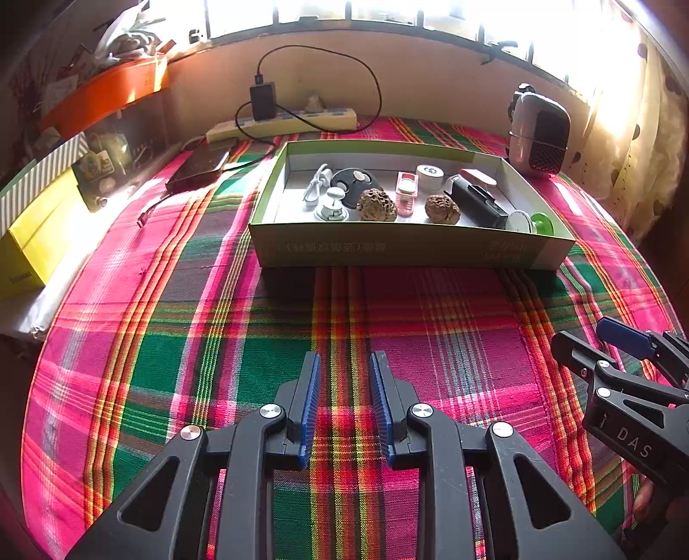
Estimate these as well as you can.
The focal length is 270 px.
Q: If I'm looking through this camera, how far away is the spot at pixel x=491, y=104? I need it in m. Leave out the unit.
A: 0.410
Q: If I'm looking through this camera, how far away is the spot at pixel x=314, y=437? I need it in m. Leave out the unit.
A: 0.105
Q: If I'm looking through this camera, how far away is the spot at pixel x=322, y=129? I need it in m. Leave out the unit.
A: 0.366
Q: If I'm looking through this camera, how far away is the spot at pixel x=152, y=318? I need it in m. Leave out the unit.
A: 0.143
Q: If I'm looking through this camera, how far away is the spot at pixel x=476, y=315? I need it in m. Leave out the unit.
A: 0.147
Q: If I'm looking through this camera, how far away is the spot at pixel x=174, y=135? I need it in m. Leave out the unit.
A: 0.411
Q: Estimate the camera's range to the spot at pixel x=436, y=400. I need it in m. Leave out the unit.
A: 0.115
